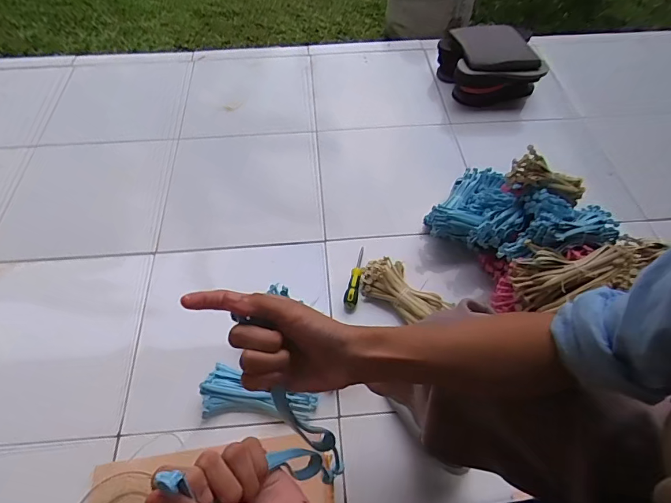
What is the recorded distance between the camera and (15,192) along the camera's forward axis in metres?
1.136

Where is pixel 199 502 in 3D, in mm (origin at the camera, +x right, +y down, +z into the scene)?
(-83, 152, 255)

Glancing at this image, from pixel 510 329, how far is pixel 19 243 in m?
1.324

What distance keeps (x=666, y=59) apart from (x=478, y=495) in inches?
53.35

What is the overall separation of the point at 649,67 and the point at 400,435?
1.294 m

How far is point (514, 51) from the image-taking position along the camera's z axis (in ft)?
4.099

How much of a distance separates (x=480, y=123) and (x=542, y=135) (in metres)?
0.204

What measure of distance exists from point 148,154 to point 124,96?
1.384 ft

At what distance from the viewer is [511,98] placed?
1.219 m

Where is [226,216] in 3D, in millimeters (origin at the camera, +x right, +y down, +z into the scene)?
(-386, -124, 1484)

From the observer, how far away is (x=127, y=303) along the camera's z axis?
3.098ft

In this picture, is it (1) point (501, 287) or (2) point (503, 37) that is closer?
(1) point (501, 287)

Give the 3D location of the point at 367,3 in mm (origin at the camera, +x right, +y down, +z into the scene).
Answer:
(158, -1212, 2046)

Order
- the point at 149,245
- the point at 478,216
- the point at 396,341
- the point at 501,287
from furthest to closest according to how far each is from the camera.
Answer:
the point at 149,245
the point at 478,216
the point at 501,287
the point at 396,341

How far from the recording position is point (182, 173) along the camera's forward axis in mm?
1294

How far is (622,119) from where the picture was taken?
122.9 centimetres

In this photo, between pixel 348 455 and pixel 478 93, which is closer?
pixel 348 455

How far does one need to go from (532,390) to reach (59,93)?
5.496ft

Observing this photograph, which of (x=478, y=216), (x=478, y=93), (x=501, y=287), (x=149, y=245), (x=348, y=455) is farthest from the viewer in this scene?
(x=149, y=245)

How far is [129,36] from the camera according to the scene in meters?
1.805

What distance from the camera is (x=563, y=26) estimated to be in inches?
76.43

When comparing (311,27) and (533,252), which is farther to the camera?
(311,27)

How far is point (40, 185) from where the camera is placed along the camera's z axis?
1160mm
